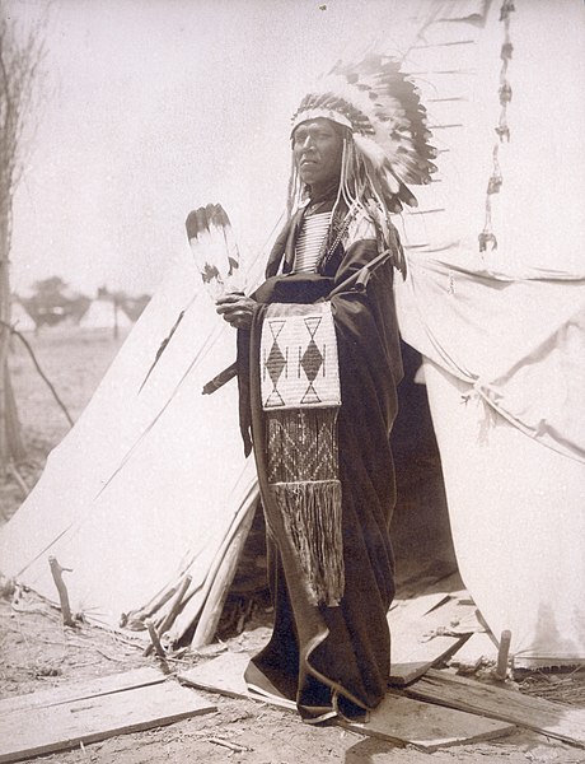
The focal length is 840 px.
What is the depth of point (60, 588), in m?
3.20
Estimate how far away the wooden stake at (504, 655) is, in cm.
307.0
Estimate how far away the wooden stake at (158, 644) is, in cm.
313.5
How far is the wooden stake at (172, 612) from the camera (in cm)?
329.5
